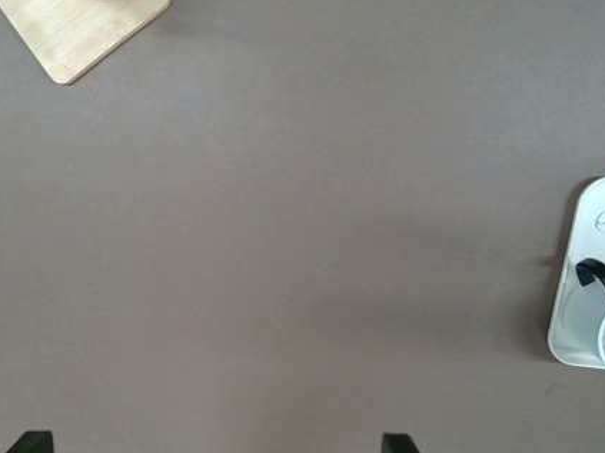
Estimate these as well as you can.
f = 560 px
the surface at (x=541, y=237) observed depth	26 in.
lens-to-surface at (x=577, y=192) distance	26 in.
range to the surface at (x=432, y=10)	24 in.
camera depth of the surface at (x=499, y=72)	25 in.
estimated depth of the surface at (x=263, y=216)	25 in.
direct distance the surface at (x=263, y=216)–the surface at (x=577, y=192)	14 in.
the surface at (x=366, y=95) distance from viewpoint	25 in.
